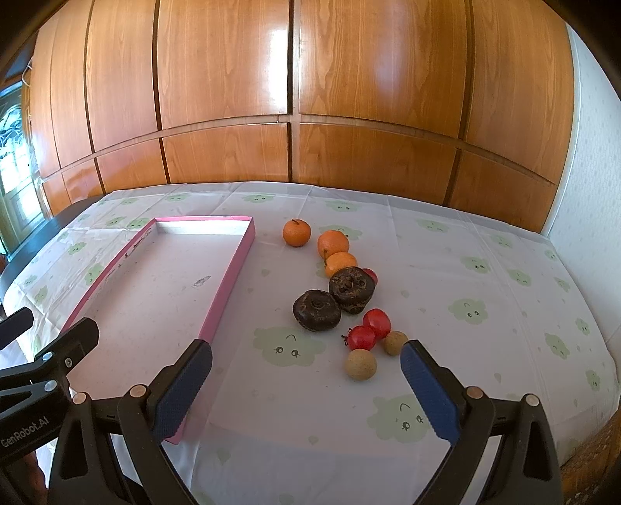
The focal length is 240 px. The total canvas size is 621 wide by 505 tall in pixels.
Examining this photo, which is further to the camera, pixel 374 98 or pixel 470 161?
pixel 470 161

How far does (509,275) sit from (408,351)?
385 mm

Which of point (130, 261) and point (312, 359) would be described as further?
point (130, 261)

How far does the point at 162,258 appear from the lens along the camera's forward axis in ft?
1.010

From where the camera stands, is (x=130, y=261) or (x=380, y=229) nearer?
(x=130, y=261)

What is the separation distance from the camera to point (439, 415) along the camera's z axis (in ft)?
0.205

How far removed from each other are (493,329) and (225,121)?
669mm

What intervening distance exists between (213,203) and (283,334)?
344 mm

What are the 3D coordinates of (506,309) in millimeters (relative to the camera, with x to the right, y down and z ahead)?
(294, 57, 254)

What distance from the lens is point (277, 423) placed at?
0.160 meters

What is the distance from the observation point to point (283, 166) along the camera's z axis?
0.535 meters

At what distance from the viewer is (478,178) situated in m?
0.442

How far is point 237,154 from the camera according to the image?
52.6cm

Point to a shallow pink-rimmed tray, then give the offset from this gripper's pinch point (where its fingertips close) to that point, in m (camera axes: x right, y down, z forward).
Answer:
(229, 280), offset (-0.088, -0.025, 0.133)

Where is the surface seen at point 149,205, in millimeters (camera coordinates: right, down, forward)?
(-375, -156, 466)

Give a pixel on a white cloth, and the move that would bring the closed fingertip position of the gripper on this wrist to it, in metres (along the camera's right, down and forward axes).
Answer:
(485, 311), offset (0.244, 0.019, 0.125)

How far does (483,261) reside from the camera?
338 mm

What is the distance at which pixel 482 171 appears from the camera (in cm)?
42.7

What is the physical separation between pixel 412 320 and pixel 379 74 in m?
0.475
